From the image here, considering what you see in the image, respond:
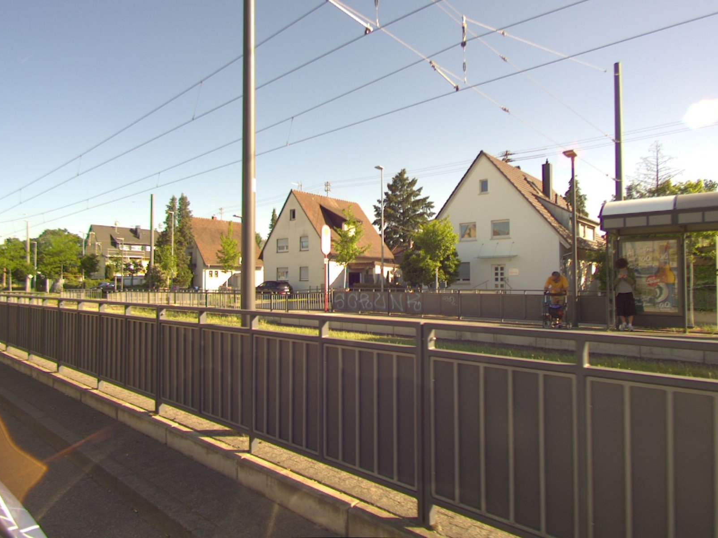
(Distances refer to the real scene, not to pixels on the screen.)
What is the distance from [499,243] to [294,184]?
2147 centimetres

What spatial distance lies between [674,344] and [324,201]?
37.7 meters

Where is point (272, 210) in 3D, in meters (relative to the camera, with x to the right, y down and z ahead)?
(-15.10, -9.99, 77.76)

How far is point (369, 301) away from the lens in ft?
55.9

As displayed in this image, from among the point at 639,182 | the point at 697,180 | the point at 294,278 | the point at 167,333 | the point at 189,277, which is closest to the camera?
the point at 167,333

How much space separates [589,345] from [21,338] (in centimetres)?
1059

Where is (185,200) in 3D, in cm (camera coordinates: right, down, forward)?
(-2041, -788, 5218)

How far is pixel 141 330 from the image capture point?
13.6m

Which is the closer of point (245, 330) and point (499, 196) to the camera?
point (245, 330)

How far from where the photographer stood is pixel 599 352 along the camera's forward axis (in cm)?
930

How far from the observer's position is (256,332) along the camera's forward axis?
41.3ft

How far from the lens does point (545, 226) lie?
88.4ft

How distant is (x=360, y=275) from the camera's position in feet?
122

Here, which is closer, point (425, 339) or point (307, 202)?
point (425, 339)

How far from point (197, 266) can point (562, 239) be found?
40.1m

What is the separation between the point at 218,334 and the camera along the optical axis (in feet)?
40.1

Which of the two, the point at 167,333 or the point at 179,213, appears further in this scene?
the point at 179,213

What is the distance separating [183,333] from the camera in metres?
12.3

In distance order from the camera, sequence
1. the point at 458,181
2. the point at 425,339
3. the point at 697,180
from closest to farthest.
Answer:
the point at 425,339 → the point at 697,180 → the point at 458,181

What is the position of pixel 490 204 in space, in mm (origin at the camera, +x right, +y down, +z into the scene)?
(8497, -4078, 29169)

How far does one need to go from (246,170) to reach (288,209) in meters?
39.0

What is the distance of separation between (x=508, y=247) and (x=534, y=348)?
1950 cm

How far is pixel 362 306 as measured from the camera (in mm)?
17292
